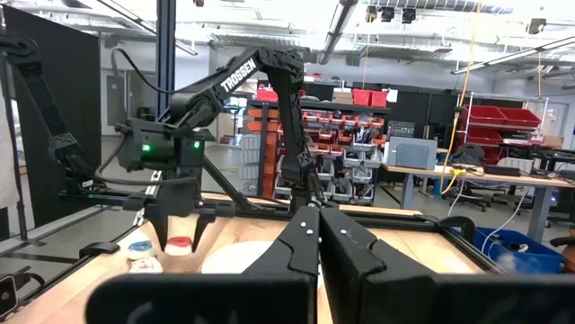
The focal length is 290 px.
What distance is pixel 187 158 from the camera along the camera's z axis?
0.470 metres

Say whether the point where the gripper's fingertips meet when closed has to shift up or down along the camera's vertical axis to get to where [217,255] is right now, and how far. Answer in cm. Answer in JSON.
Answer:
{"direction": "down", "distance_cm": 14.5}

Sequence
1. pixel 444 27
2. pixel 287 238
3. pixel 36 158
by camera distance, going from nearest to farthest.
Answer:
pixel 287 238
pixel 36 158
pixel 444 27

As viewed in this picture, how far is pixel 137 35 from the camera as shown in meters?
4.868

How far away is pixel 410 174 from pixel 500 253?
3.235 feet

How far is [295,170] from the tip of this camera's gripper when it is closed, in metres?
0.609

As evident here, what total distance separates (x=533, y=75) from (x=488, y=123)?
2.351m

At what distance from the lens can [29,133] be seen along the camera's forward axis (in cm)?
223.4

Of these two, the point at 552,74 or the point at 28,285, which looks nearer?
the point at 28,285

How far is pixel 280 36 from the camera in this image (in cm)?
502.9

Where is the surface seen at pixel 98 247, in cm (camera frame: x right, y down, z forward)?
(-35.1, 15.4, 53.0)

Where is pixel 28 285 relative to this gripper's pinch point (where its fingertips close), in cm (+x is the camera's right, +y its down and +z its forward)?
(-38.6, 15.8, 30.6)

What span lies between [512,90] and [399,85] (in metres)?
1.962

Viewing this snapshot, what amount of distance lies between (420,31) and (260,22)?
2.527 metres

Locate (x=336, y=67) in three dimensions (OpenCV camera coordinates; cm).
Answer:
(82.9, -166.2, 505.9)

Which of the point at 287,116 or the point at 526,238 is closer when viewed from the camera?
the point at 287,116

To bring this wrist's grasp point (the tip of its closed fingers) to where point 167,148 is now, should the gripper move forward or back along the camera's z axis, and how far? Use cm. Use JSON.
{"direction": "forward", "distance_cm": 34.0}

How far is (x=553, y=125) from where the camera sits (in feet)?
14.989

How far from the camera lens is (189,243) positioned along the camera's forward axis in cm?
52.4

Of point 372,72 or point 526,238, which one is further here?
point 372,72

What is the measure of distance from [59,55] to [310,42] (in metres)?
3.763

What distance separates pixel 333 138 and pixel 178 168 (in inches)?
86.60

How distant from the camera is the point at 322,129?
8.438 feet

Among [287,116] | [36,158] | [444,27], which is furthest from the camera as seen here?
[444,27]

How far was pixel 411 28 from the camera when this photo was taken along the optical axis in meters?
4.536

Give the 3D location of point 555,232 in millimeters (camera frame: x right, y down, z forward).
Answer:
(2903, 752, 3128)

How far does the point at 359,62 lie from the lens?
5.011 metres
